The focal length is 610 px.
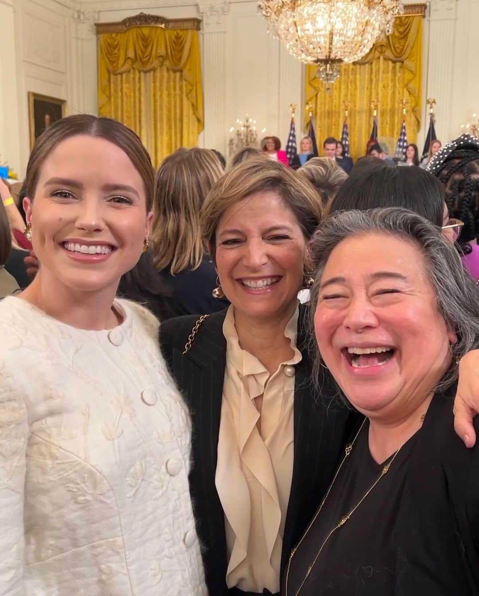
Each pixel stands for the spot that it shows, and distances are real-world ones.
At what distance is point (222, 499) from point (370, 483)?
476 millimetres

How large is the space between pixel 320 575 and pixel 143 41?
12158mm

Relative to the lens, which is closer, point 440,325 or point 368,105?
point 440,325

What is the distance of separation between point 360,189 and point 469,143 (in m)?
0.88

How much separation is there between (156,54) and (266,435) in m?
11.5

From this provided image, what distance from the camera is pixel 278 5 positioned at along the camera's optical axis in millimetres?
7656

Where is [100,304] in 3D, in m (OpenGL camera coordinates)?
(-0.34, -0.02, -1.50)

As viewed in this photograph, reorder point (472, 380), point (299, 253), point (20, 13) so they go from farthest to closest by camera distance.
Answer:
1. point (20, 13)
2. point (299, 253)
3. point (472, 380)

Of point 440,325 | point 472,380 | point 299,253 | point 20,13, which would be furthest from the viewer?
point 20,13

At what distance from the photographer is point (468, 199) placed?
2.39 meters

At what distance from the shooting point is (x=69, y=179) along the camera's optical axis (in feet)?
4.50

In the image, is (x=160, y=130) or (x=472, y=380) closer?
(x=472, y=380)

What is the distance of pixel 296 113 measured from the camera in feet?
38.3

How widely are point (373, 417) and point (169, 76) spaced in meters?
11.8

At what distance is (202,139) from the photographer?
12.1 metres

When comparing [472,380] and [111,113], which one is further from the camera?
[111,113]

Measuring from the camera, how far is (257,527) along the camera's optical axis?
5.61 feet

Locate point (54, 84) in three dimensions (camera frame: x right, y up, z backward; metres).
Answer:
(-3.57, 4.11, -11.77)

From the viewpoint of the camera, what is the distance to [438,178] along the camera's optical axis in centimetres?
252

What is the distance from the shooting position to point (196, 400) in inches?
68.5

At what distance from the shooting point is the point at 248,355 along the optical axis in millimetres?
1813

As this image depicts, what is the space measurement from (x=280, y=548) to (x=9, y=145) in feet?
33.0

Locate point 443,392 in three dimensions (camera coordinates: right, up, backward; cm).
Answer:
(43, -20, -129)
